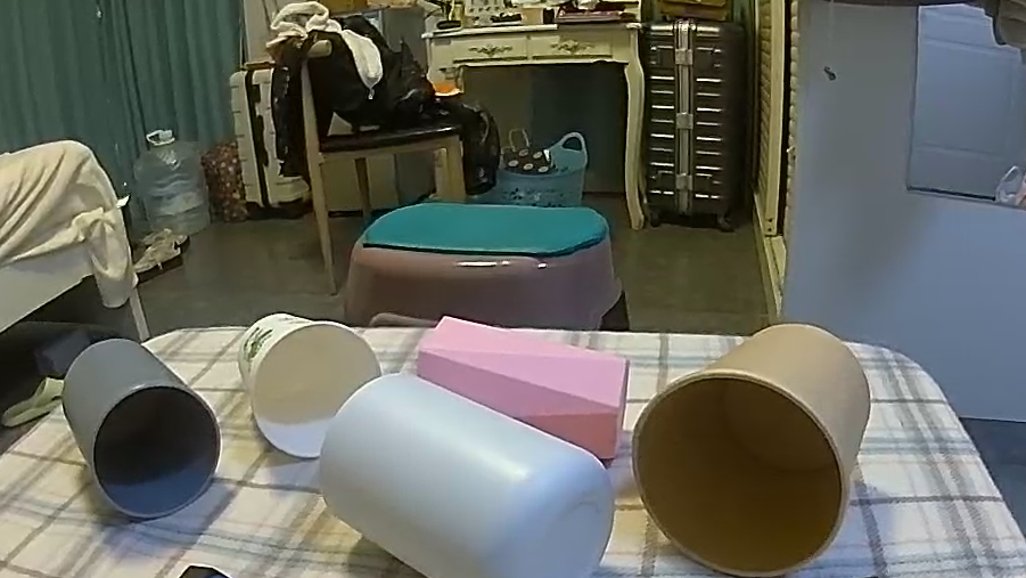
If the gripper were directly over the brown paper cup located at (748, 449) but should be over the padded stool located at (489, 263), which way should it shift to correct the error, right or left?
left
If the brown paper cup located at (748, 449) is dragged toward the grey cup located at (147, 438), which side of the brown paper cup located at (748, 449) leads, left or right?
left
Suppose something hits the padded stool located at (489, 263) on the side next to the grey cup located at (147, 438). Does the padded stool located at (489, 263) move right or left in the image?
right
